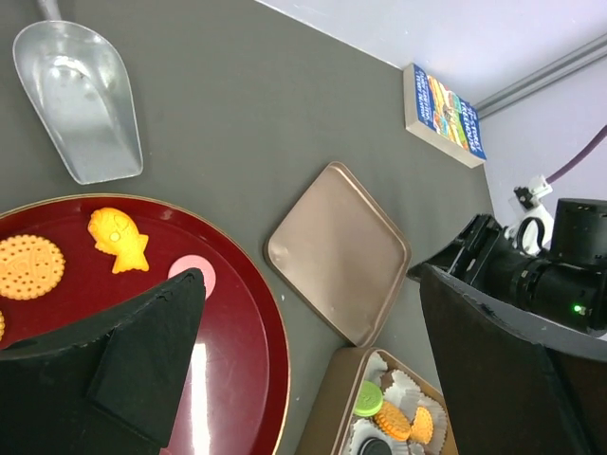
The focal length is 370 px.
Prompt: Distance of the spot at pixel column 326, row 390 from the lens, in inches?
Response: 15.6 inches

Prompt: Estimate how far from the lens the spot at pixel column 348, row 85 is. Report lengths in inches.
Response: 22.6 inches

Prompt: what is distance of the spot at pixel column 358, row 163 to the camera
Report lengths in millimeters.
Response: 542 millimeters

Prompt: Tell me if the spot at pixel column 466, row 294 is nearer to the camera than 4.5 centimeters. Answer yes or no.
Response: no

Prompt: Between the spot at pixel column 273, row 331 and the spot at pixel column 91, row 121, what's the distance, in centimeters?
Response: 26.2 centimeters

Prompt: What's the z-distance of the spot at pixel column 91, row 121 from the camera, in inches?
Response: 13.2 inches

